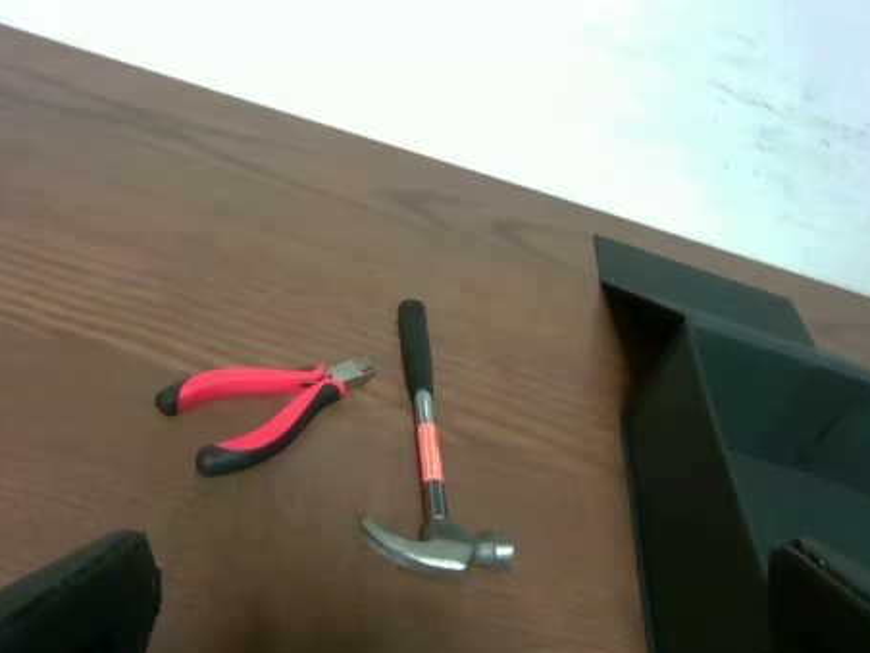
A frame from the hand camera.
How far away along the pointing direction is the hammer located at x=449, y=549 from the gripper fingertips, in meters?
0.131 m along the approach axis.

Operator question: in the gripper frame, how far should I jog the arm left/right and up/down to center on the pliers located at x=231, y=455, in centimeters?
Move 10.0 cm left and 8.8 cm down.

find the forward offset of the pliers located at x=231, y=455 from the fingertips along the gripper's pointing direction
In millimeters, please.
Around 151 mm to go.

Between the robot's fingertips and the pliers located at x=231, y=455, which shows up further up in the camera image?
The pliers located at x=231, y=455 is further up in the camera image.

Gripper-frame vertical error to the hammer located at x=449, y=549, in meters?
Go 0.122 m down.

